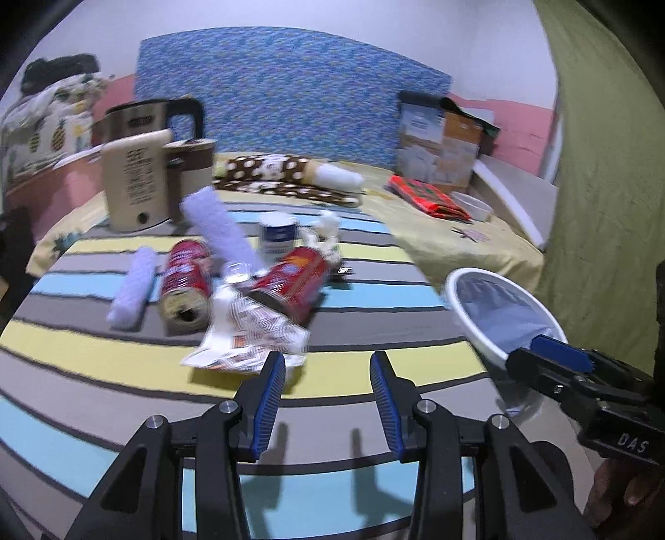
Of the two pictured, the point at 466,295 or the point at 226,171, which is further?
the point at 226,171

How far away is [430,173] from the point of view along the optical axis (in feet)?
3.782

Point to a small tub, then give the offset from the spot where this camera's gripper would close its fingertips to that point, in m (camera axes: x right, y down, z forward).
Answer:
(278, 236), offset (-0.056, -0.095, 0.143)

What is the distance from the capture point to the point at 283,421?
158 millimetres

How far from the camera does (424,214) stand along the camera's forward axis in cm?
87.7

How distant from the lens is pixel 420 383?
0.665ft

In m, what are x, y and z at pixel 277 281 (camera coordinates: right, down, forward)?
(-0.041, -0.008, 0.201)

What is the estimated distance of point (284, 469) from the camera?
13.0cm

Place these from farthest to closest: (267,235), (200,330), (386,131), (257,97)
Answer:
(386,131) → (257,97) → (267,235) → (200,330)

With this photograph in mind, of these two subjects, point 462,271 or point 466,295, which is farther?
point 466,295

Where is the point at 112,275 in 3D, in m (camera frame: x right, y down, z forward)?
(-0.271, -0.020, 0.233)

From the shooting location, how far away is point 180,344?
19.0cm

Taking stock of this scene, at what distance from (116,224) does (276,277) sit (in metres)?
0.346

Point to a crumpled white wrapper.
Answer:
[249, 332]

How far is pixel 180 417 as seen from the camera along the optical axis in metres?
0.140

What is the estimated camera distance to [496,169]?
1065 millimetres

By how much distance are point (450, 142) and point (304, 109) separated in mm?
805

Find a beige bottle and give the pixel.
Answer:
[133,183]

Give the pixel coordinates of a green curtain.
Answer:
(602, 165)

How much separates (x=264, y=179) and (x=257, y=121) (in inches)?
28.58

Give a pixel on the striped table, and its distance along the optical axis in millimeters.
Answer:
(124, 361), 158 millimeters

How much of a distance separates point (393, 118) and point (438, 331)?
1.523m

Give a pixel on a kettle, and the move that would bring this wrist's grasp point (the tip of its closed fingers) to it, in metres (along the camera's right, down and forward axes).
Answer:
[149,123], offset (-0.277, -0.293, 0.125)
